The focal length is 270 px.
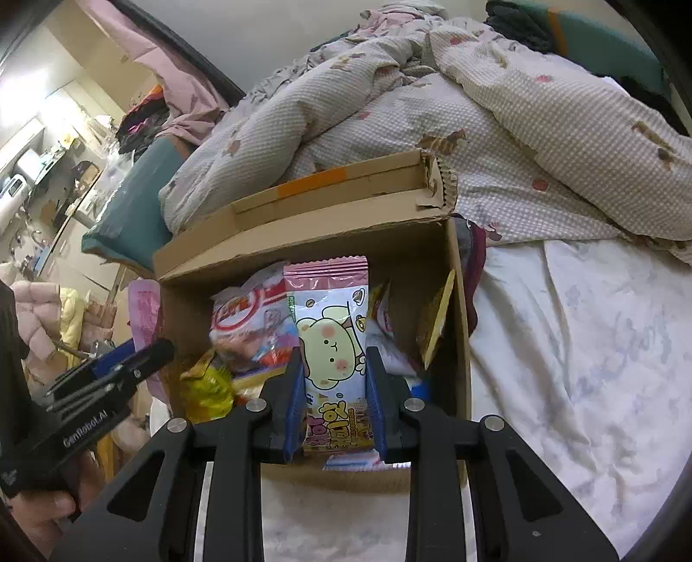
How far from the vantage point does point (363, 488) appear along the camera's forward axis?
0.507 ft

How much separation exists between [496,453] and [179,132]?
997 millimetres

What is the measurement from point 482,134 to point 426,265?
23.2 cm

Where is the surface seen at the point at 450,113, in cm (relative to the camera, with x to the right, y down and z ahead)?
(17.1, -26.1, 30.8)

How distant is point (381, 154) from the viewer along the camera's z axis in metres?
0.377

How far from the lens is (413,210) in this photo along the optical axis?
0.573 feet

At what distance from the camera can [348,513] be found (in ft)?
0.659

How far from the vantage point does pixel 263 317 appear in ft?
0.701

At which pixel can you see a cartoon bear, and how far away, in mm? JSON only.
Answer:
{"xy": [331, 341], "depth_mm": 120}

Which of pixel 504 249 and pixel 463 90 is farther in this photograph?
pixel 463 90

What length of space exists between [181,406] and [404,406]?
0.865ft

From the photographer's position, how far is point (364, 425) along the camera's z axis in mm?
115

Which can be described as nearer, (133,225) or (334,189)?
(334,189)

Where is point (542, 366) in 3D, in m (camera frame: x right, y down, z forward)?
(0.188, 0.071, 0.180)

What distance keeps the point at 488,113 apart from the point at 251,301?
1.300 feet

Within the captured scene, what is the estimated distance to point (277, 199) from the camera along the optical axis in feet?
1.162

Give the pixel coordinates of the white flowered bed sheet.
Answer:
(584,346)

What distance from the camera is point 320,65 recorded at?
0.351 meters

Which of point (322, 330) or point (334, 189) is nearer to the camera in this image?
point (322, 330)
